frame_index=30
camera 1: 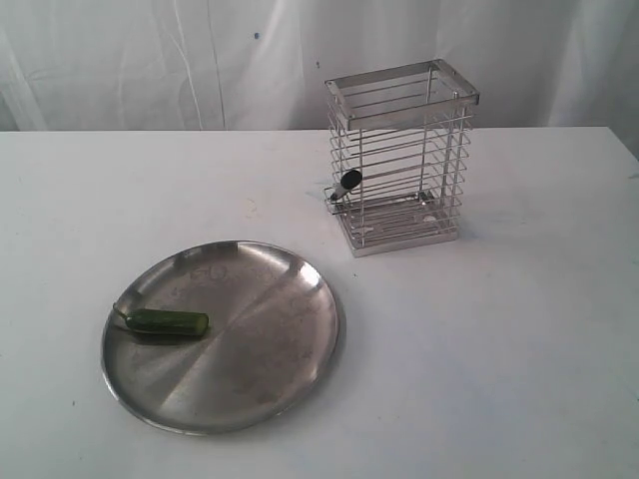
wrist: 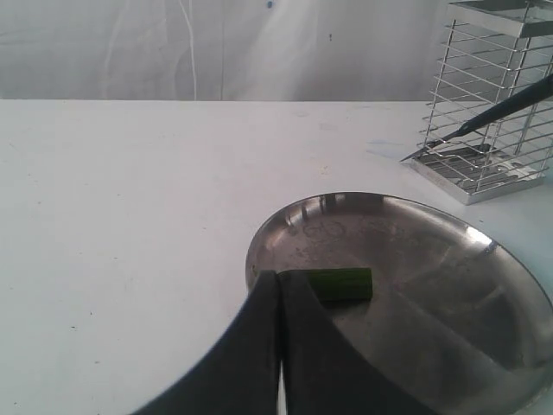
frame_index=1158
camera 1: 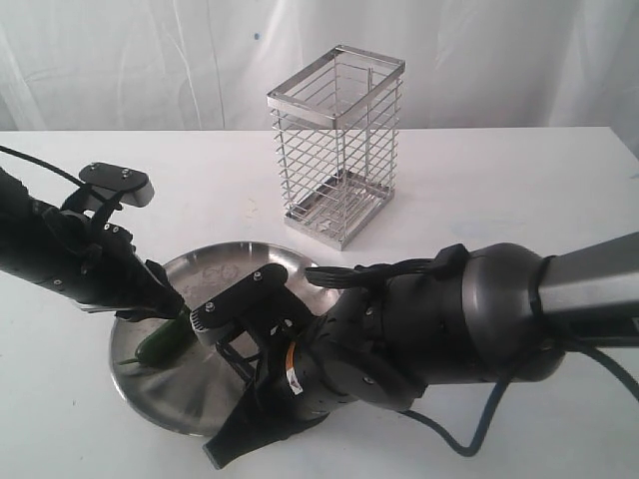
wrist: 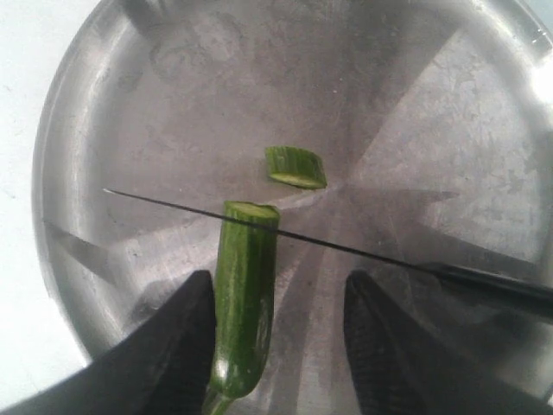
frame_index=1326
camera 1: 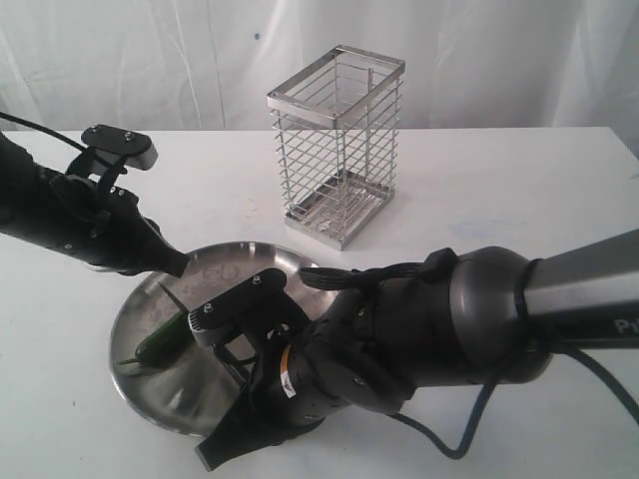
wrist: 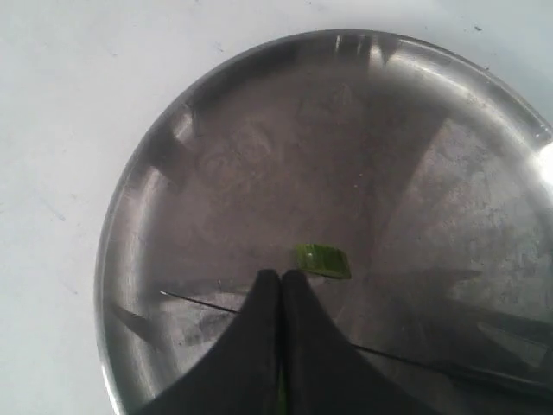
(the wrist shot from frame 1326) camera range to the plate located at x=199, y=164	0.228 m
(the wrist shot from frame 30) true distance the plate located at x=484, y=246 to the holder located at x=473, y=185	0.160 m
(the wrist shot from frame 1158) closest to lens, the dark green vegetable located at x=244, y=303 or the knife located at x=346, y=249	the dark green vegetable
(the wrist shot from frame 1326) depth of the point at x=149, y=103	0.242 m
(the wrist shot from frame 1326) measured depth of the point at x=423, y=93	0.253 m
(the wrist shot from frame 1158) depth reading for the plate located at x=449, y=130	0.217 m
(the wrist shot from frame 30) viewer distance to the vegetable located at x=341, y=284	0.339 m
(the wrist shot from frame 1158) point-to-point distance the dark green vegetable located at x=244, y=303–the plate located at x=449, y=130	0.134 m
